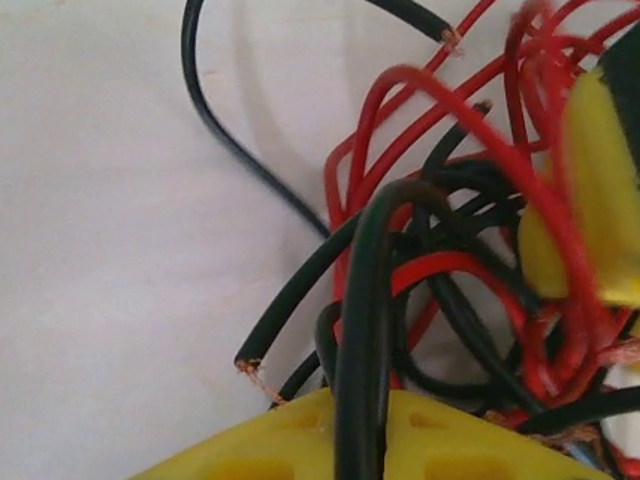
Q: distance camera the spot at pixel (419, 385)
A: 13.4 centimetres
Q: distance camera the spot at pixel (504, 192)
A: 13.6 centimetres
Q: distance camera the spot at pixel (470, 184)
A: 13.8 centimetres
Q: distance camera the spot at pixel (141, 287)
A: 13.2 centimetres
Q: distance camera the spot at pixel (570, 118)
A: 8.9 centimetres
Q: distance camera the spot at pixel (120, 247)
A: 13.4 centimetres
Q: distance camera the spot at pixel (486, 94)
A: 17.7 centimetres
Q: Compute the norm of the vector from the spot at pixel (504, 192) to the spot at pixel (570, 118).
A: 4.8 centimetres
